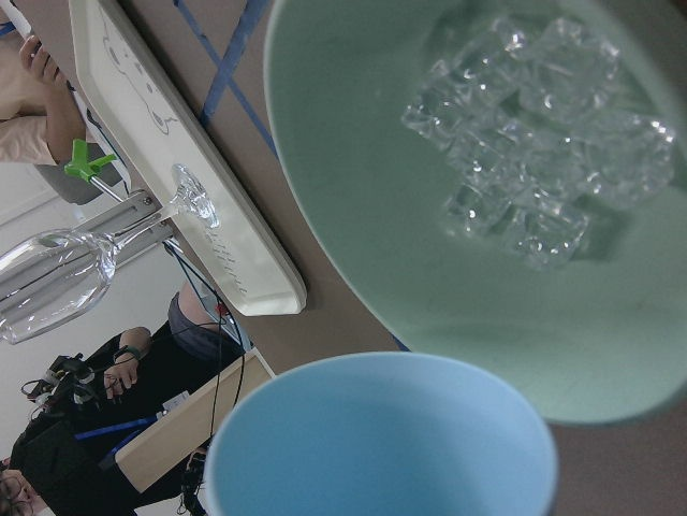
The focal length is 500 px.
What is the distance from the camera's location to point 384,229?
0.627 feet

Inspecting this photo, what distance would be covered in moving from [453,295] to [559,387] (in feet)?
0.164

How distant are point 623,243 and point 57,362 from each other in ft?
4.427

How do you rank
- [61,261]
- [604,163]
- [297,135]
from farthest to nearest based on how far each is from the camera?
[61,261], [297,135], [604,163]

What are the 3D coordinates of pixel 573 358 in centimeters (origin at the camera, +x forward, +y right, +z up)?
(15.8, 7.3, -3.1)

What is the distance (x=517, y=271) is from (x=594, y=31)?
8.4cm

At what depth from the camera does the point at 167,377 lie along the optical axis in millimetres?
1494

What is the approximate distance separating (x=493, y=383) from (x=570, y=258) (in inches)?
1.98

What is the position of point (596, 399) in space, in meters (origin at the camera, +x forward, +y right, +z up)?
(0.143, 0.072, -0.040)

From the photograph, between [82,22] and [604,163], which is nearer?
[604,163]

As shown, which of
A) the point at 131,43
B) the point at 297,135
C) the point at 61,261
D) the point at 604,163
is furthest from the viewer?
the point at 61,261

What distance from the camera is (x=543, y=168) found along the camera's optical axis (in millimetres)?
158

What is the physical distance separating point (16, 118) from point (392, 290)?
1.427m

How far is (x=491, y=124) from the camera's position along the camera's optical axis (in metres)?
0.163

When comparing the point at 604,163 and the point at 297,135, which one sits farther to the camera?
the point at 297,135

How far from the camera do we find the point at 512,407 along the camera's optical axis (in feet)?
0.476

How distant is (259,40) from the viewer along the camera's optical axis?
24.9 centimetres

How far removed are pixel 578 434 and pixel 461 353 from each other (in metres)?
0.104

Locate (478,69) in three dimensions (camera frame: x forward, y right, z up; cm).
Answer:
(15.5, 4.2, 6.0)

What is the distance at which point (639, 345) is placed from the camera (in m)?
0.144

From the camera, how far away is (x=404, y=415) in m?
0.176

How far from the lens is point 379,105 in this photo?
0.174 metres

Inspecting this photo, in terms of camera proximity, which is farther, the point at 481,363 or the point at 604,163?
the point at 481,363
